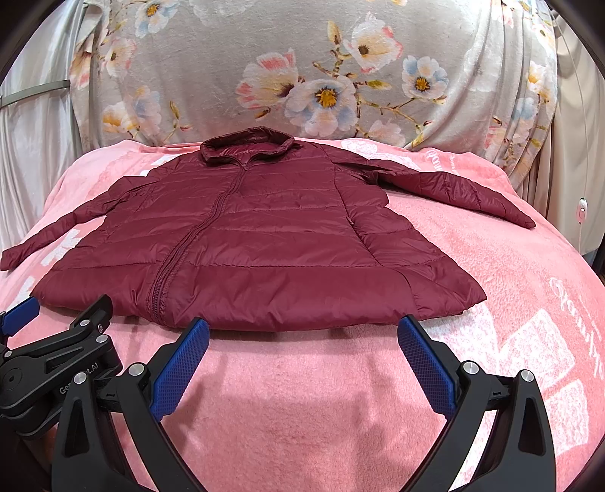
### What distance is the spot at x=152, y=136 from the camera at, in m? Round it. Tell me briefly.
The distance from the camera to the spot at x=152, y=136 is 0.62 metres.

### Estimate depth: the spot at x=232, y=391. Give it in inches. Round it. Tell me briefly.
The distance from the camera to the spot at x=232, y=391 is 5 inches.

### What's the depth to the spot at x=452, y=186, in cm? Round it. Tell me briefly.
The spot at x=452, y=186 sits 37 centimetres from the camera.

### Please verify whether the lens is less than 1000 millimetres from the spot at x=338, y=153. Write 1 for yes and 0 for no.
1

